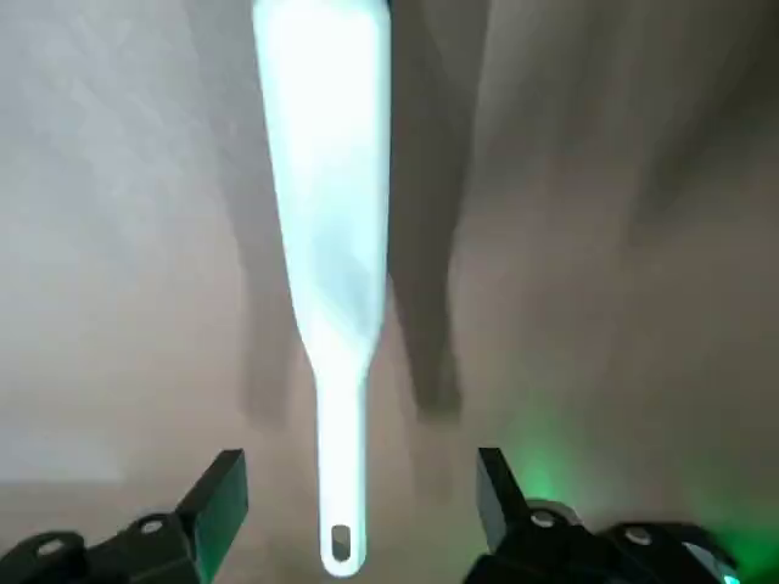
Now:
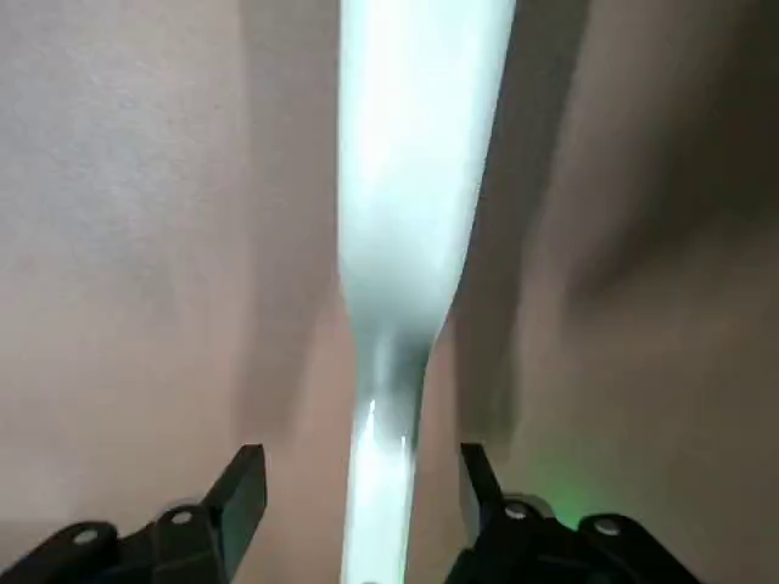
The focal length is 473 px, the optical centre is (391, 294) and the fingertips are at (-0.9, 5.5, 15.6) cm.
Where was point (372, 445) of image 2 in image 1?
[329, 447]
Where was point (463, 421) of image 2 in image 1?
[419, 399]
